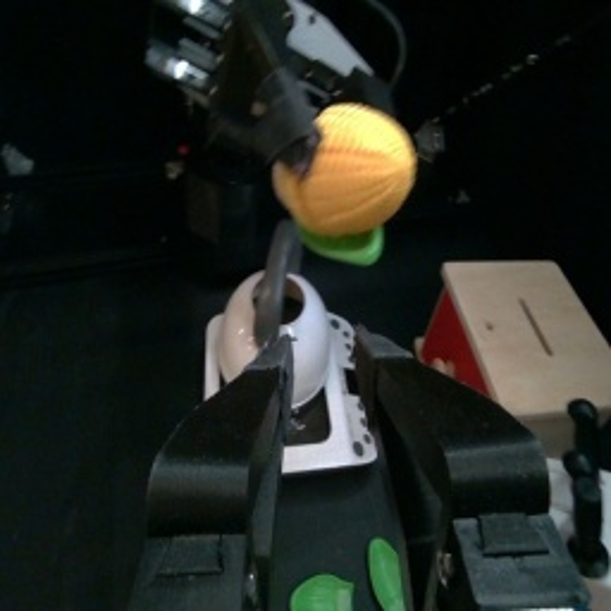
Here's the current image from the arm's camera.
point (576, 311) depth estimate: 398 millimeters.
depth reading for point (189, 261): 524 millimeters.
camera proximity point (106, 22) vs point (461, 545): Point (461, 545).
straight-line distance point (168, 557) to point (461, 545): 54 millimeters.
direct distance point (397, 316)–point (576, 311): 202 millimeters.
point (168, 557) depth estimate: 69 millimeters.
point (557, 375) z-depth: 349 millimeters.
